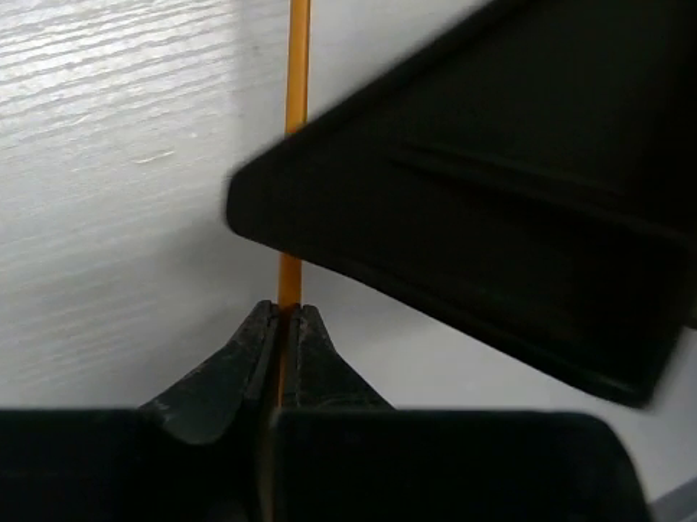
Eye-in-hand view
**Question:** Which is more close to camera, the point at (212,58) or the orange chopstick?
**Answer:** The orange chopstick.

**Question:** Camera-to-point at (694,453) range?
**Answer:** About 27.5 cm.

